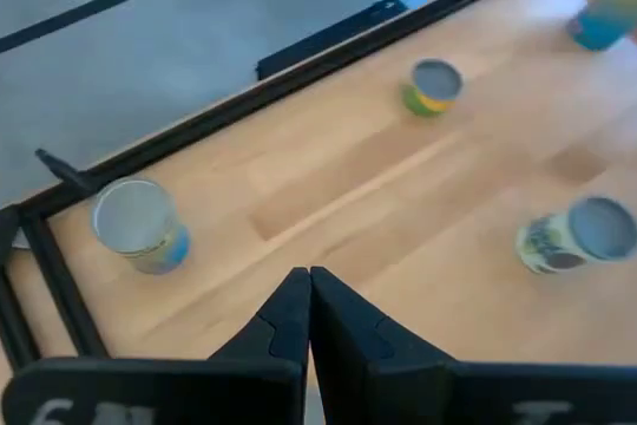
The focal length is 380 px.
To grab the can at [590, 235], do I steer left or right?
right
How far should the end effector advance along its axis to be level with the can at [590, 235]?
~0.237 m
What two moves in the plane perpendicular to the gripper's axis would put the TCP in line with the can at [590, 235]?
right by 0.294 m, down by 0.084 m
